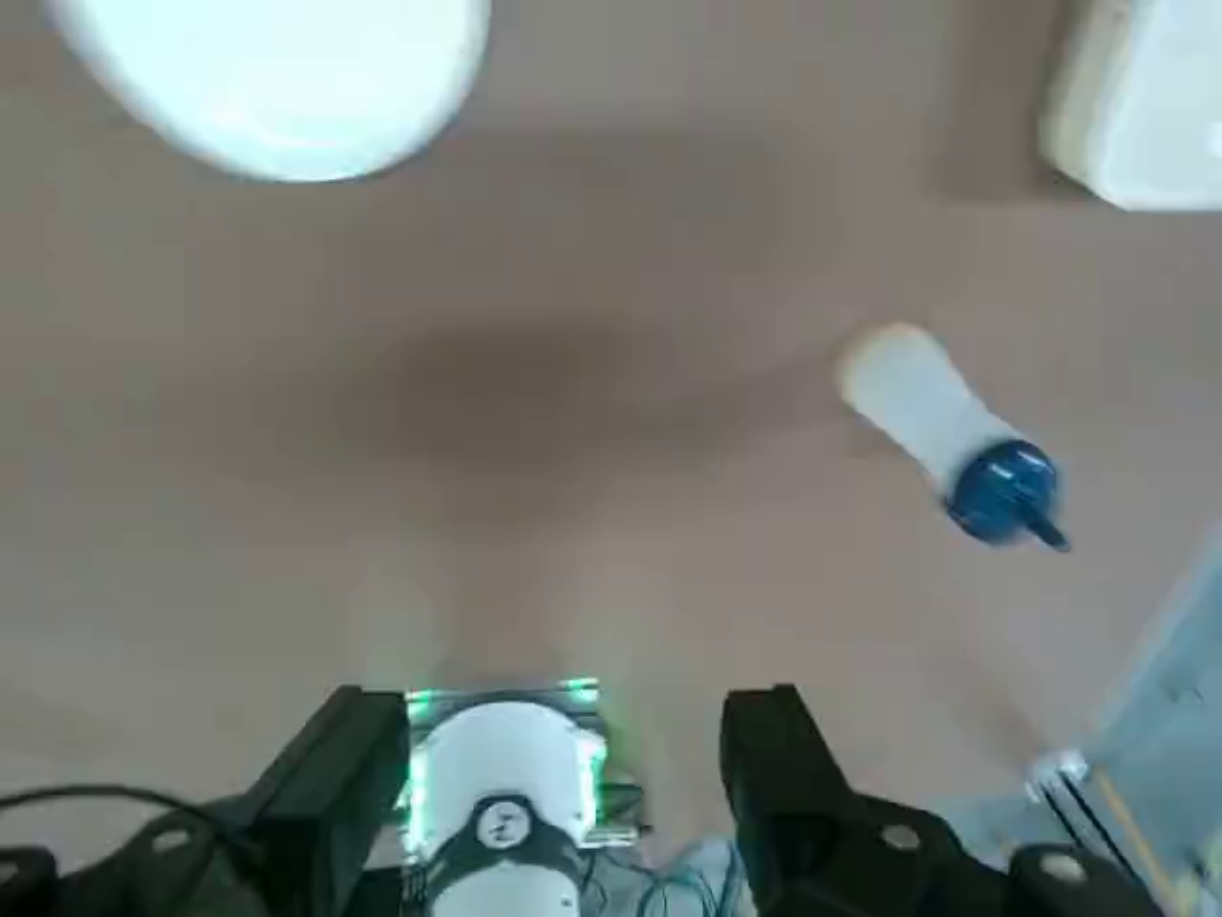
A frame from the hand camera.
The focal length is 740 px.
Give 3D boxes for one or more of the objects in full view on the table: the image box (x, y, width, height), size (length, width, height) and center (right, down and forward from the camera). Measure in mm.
- white bottle with blue cap: [838, 323, 231, 227], [59, 54, 172], [202, -23, 452] mm

